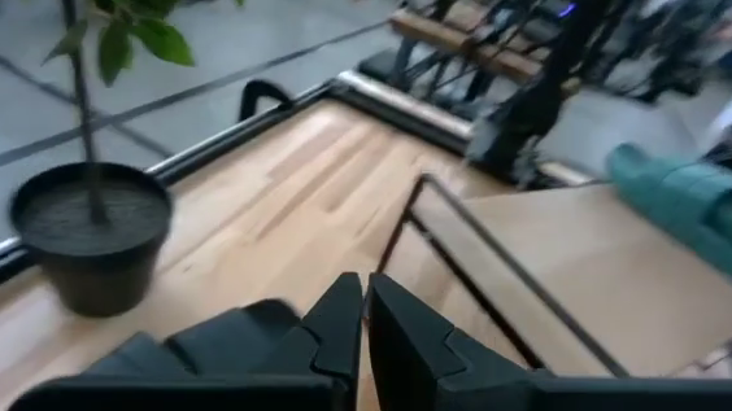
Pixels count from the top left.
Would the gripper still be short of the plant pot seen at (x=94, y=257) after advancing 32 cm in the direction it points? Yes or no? No.
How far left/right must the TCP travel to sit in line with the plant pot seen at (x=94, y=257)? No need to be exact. Lining my fingers up with the plant pot seen at (x=94, y=257) takes a sideways move of 19 cm to the left.
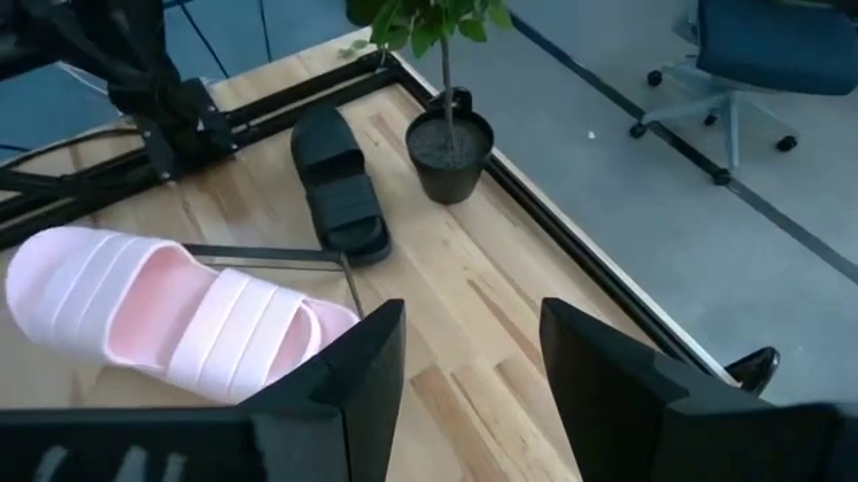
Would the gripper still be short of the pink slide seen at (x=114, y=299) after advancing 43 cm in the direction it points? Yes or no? No.
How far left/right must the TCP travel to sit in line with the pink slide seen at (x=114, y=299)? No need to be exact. Lining my fingers up with the pink slide seen at (x=114, y=299) takes a sideways move of 24 cm to the left.
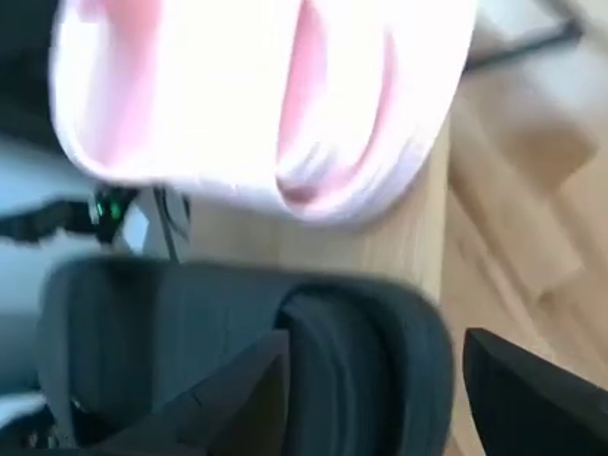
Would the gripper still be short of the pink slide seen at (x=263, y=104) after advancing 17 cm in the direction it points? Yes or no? No.
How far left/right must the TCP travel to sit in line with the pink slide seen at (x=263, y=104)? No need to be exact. Lining my fingers up with the pink slide seen at (x=263, y=104) takes a sideways move of 4 cm to the left.
